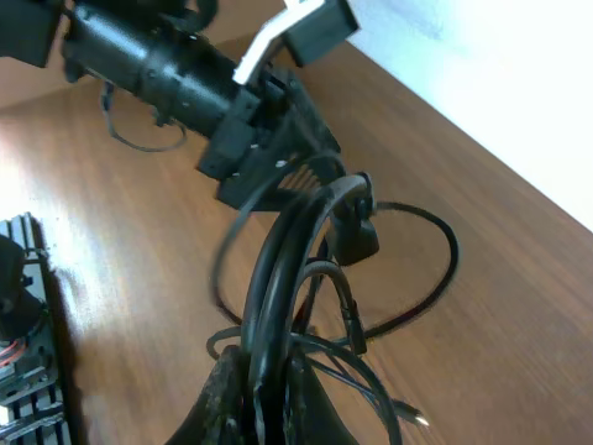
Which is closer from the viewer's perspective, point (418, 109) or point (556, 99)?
point (556, 99)

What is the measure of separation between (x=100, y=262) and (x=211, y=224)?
173 mm

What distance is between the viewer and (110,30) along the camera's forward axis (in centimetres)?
22.7

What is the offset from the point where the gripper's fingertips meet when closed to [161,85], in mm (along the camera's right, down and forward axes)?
(-77, -119, 147)

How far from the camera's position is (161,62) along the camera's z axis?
23.6 centimetres

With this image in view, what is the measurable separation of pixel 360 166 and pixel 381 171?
3.6cm

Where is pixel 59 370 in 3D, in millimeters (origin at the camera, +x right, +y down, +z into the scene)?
(-285, 178, 462)

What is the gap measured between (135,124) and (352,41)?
53.8 centimetres

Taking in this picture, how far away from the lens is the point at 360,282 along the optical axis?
56.2 cm

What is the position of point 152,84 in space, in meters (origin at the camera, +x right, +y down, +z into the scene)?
(-0.089, -0.085, 0.241)

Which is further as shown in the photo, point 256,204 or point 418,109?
point 418,109

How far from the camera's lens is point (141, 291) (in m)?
0.547

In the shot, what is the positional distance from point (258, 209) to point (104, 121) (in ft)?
2.178

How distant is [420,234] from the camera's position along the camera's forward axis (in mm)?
615

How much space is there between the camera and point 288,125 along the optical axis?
22.6cm

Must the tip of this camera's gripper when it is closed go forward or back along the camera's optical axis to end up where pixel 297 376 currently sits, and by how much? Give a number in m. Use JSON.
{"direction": "back", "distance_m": 0.018}

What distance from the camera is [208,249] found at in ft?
1.944

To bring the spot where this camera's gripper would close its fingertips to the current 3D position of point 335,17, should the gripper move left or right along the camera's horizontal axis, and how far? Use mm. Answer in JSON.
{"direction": "right", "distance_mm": 28}

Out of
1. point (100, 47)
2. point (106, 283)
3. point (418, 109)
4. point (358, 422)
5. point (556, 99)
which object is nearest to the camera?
point (100, 47)

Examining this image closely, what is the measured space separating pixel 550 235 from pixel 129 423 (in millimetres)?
630

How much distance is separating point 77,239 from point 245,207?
470mm

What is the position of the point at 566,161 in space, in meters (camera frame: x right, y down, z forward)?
(0.398, -0.091, 0.614)

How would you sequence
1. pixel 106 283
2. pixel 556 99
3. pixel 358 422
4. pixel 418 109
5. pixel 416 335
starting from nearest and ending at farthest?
pixel 358 422 → pixel 416 335 → pixel 106 283 → pixel 556 99 → pixel 418 109

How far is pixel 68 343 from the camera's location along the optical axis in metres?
0.500

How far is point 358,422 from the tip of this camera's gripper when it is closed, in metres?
0.411

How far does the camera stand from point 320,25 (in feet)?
0.758

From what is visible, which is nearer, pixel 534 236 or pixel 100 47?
pixel 100 47
